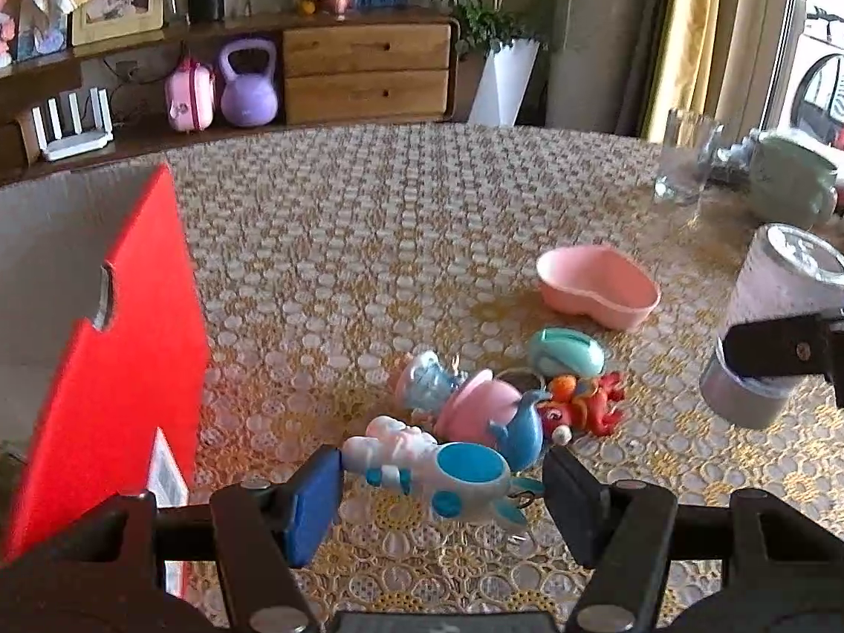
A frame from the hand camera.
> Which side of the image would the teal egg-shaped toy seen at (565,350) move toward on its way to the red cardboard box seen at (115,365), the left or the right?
left
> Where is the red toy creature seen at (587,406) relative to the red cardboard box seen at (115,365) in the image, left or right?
right
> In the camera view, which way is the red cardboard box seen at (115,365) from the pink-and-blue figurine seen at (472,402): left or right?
left
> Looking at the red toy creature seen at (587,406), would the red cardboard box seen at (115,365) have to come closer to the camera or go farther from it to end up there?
farther
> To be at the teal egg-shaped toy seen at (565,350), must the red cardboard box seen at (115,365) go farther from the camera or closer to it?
farther
